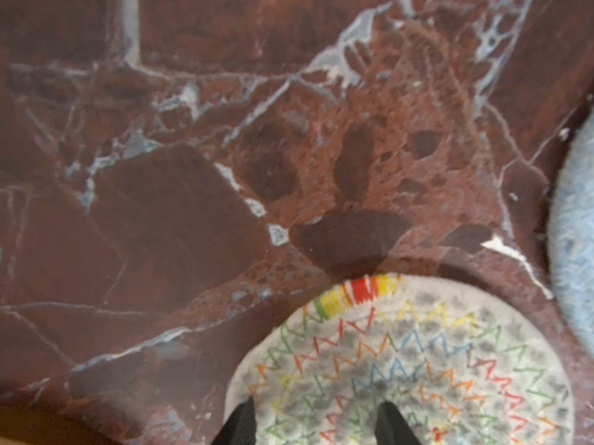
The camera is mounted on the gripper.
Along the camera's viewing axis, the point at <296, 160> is nine centimetres out.
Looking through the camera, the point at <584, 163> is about seven centimetres away.
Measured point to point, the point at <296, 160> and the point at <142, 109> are four centimetres apart.
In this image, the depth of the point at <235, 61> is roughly eight centimetres.
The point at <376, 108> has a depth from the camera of eight centimetres.
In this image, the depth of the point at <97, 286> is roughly ten centimetres.
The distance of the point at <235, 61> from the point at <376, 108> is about four centimetres.
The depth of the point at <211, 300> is ten centimetres.
